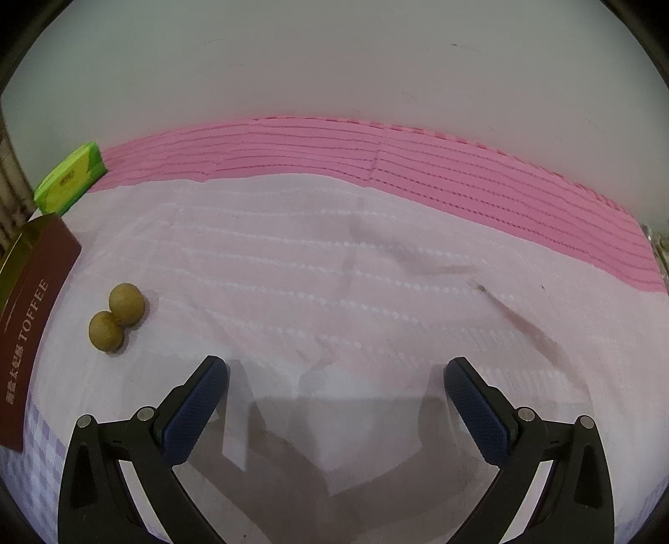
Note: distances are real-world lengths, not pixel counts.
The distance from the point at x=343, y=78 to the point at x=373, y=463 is 33.9 cm.
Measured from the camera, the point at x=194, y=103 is 26.1 cm away.
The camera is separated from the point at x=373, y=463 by 8.6 cm.
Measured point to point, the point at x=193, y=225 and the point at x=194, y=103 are 25.6 cm apart.
